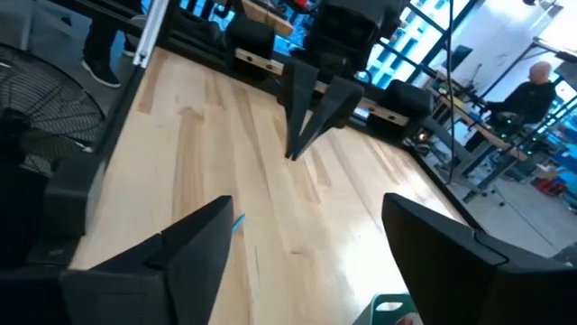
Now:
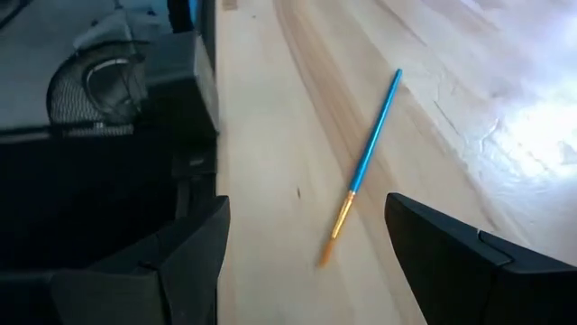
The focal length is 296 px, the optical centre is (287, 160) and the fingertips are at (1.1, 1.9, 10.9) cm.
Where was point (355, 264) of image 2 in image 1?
out of view
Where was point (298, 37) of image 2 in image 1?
[187, 160]
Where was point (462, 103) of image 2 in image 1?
[271, 252]
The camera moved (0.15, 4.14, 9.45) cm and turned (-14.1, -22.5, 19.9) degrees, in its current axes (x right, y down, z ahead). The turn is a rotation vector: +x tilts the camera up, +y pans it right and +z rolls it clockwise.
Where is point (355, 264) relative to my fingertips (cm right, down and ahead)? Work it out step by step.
Match in image 1: out of view, so can't triangulate
Depth: about 12.9 cm
Right of the camera = (x - centre x) * depth / focal length = (355 - 287) * 12.9 / 296 = 3.0 cm
Down from the camera = (y - centre y) * depth / focal length = (264 - 160) * 12.9 / 296 = 4.5 cm
From the fingertips = (right, down, depth) - fingertips = (3.0, 4.5, 12.9) - (1.1, 1.9, 10.9) = (1.9, 2.6, 2.0) cm
If I closed now, would that point be between the fingertips? no
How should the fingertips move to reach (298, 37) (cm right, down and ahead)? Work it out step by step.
Match in image 1: (187, 160)
Lens distortion: small
Corrected for the turn = (187, 160) rotated by (14.1, 22.5, -19.9) degrees = (298, 102)
Parallax in y = 102 - 37 = 65 px
Pixels from centre = 102 - 160 = -58 px
Depth = (focal length * move down - pixels from centre * move ahead) / parallax = (296 * 4.14 - (-58) * 9.45) / 65 = (1225.44 - (-548.1)) / 65 = 1773.54 / 65 = 27.3 cm
Right of the camera = (x - centre x) * depth / focal length = (298 - 287) * 27.3 / 296 = 1.0 cm
Down from the camera = (y - centre y) * depth / focal length = (37 - 160) * 27.3 / 296 = -11.3 cm
From the fingertips = (right, down, depth) - fingertips = (1.0, -11.3, 27.3) - (1.1, 1.9, 10.9) = (-0.1, -13.2, 16.4) cm
If I closed now, would that point be between the fingertips? no
